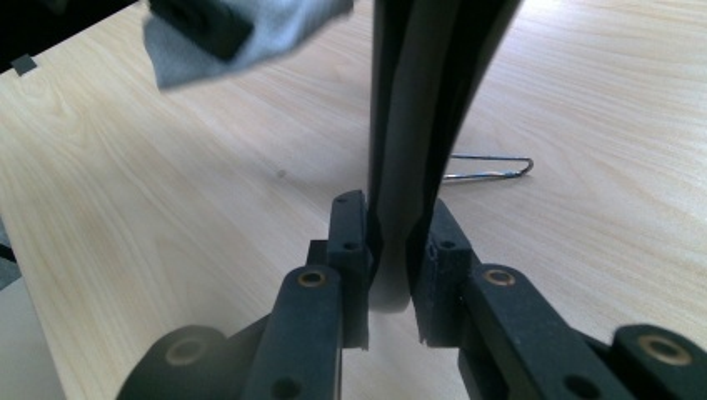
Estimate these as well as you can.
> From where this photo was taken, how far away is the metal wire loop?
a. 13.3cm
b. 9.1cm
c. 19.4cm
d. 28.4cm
c
